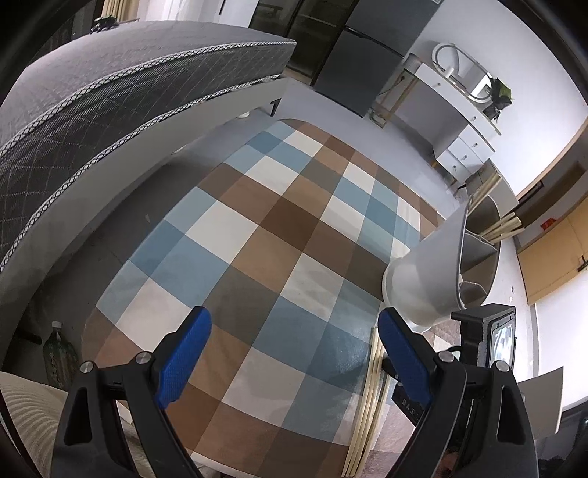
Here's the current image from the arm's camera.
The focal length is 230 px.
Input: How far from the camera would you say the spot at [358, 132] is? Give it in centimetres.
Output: 132.9 centimeters.
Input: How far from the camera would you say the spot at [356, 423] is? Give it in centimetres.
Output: 18.9 centimeters.
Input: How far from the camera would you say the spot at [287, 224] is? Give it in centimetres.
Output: 28.4 centimeters.
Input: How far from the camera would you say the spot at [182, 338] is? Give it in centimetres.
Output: 8.0 centimeters.
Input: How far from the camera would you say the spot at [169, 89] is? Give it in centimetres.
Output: 37.7 centimeters.
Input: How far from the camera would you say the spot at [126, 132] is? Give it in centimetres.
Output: 35.4 centimeters.
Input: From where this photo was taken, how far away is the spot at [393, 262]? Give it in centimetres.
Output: 28.6 centimeters.
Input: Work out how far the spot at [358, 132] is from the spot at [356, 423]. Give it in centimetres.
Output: 154.9 centimeters.
